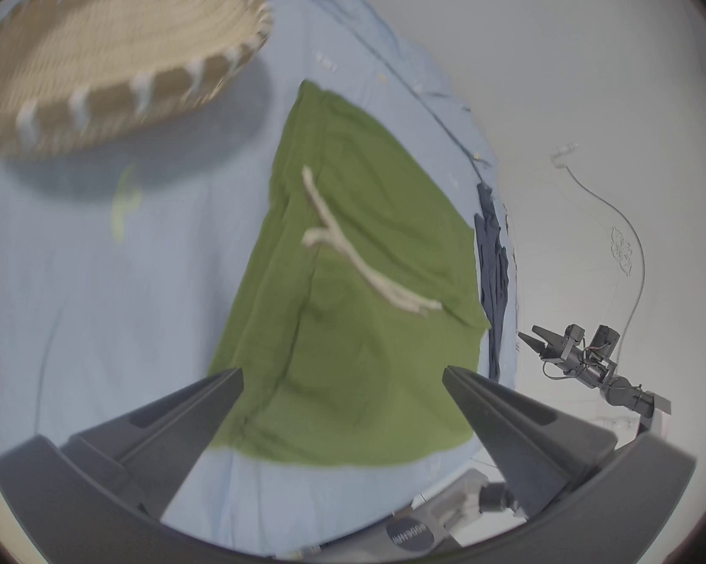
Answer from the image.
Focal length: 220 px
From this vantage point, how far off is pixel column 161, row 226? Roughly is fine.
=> roughly 4 inches
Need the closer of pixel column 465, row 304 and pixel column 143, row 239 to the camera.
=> pixel column 143, row 239
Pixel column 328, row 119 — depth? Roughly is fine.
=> roughly 8 inches
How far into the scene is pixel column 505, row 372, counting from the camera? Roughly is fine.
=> roughly 26 inches
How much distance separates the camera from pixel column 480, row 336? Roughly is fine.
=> roughly 18 inches
